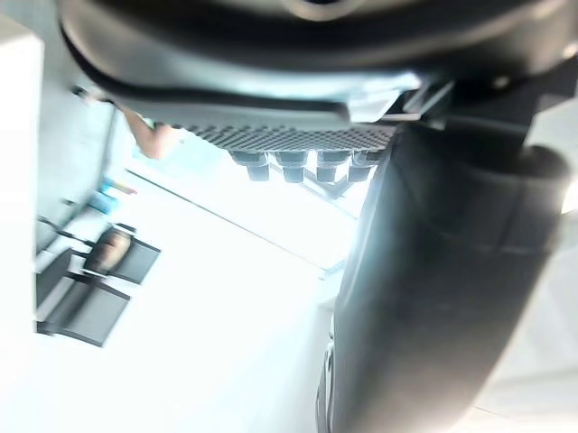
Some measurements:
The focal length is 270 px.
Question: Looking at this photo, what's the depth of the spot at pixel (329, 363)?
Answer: Approx. 8.0cm

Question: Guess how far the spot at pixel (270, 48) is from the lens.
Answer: Approx. 4.1cm

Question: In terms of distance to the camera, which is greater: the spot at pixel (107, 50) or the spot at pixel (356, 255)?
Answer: The spot at pixel (356, 255)

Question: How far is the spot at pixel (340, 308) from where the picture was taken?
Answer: Approx. 7.2cm

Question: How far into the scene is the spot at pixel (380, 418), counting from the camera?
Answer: Approx. 6.3cm

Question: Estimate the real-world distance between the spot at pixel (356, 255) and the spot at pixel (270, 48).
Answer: Approx. 4.6cm

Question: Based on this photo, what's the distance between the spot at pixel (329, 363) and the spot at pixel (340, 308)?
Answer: Approx. 2.1cm

